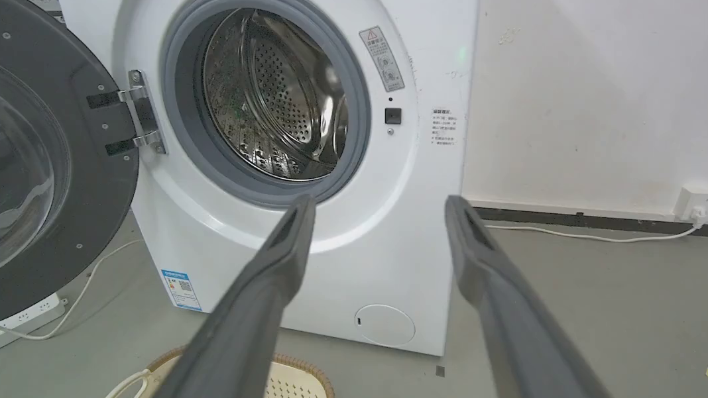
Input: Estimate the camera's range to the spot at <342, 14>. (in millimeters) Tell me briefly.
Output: The distance between the lens and the spot at <342, 14> is 384 millimeters.
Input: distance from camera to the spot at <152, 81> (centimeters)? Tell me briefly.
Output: The camera sees the spot at <152, 81> at a depth of 51.0 centimeters.
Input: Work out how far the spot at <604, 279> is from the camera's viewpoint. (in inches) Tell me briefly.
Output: Relative to the camera, the spot at <604, 279> sits at a depth of 30.4 inches.
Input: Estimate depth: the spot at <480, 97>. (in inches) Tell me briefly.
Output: The range from the camera to the spot at <480, 97> is 33.9 inches.
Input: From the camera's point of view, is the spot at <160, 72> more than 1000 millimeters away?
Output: nope
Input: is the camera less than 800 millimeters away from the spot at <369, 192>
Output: yep
